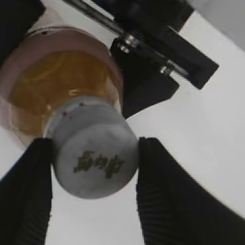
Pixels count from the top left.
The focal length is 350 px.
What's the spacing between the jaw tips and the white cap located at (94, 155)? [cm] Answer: about 1.1 centimetres
